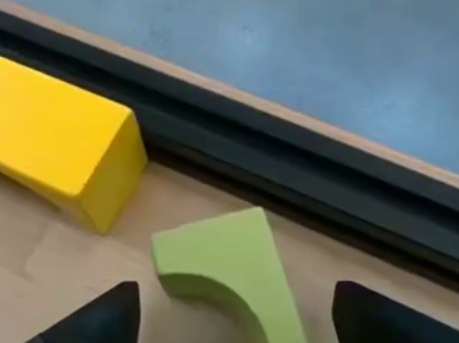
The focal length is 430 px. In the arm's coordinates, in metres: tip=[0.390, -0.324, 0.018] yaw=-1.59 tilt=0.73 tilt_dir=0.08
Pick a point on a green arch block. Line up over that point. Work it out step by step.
Green arch block: at (220, 260)
Spot straight below the gripper: (239, 301)
Error right in the image ≈ -0.004 m
Error up in the image ≈ 0.008 m
Image right, in the arm's axes = (cos(yaw), sin(yaw)) = (cos(-1.59), sin(-1.59)) = (-0.019, -1.000)
Image up, in the arm's axes = (-sin(yaw), cos(yaw)) = (1.000, -0.019)
Move = error right * image right + error up * image up = -0.004 * (-0.019, -1.000) + 0.008 * (1.000, -0.019) = (0.008, 0.004) m
New position = tip + move = (0.390, -0.324) + (0.008, 0.004) = (0.398, -0.320) m
Length of the move = sqrt(0.008^2 + 0.004^2) = 0.009 m
Lined up before the move (within 0.02 m)? 0.009 < 0.02, so yes
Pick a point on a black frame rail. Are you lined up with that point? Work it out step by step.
Black frame rail: at (307, 180)
Spot straight below the gripper: (239, 301)
Error right in the image ≈ 0.019 m
Error up in the image ≈ 0.033 m
Image right, in the arm's axes = (cos(yaw), sin(yaw)) = (cos(-1.59), sin(-1.59)) = (-0.019, -1.000)
Image up, in the arm's axes = (-sin(yaw), cos(yaw)) = (1.000, -0.019)
Move = error right * image right + error up * image up = 0.019 * (-0.019, -1.000) + 0.033 * (1.000, -0.019) = (0.033, -0.020) m
New position = tip + move = (0.390, -0.324) + (0.033, -0.020) = (0.423, -0.344) m
Length of the move = sqrt(0.033^2 + (-0.020)^2) = 0.039 m
Lined up (within 0.02 m)? 0.039 >= 0.02, so no
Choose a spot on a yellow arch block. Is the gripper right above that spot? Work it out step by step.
Yellow arch block: at (29, 131)
Spot straight below the gripper: (239, 301)
Error right in the image ≈ -0.054 m
Error up in the image ≈ 0.043 m
Image right, in the arm's axes = (cos(yaw), sin(yaw)) = (cos(-1.59), sin(-1.59)) = (-0.019, -1.000)
Image up, in the arm's axes = (-sin(yaw), cos(yaw)) = (1.000, -0.019)
Move = error right * image right + error up * image up = -0.054 * (-0.019, -1.000) + 0.043 * (1.000, -0.019) = (0.044, 0.053) m
New position = tip + move = (0.390, -0.324) + (0.044, 0.053) = (0.434, -0.271) m
Length of the move = sqrt(0.044^2 + 0.053^2) = 0.069 m
Lined up (within 0.02 m)? 0.069 >= 0.02, so no
